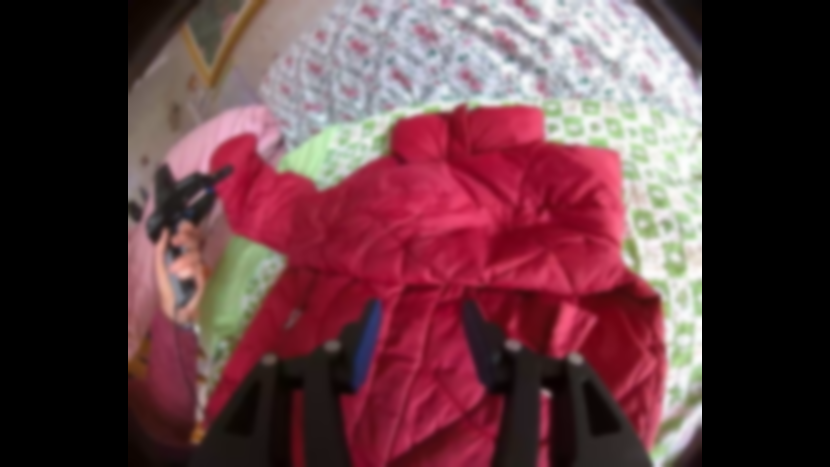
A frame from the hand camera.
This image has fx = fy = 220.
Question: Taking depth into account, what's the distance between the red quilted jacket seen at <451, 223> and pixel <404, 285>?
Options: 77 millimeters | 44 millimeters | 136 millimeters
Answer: 77 millimeters

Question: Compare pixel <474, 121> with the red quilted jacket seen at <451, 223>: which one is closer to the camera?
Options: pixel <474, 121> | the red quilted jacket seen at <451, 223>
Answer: the red quilted jacket seen at <451, 223>

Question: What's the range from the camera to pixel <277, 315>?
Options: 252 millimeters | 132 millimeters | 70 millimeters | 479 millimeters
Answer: 252 millimeters

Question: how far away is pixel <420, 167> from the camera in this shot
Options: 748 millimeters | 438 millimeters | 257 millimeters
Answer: 257 millimeters

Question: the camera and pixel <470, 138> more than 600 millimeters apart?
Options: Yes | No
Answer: No

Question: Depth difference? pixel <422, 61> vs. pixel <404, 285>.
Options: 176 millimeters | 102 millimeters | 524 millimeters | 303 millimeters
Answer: 102 millimeters

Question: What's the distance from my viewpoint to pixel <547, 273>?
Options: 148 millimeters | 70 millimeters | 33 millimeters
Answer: 148 millimeters

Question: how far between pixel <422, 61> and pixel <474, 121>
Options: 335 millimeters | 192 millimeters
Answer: 192 millimeters

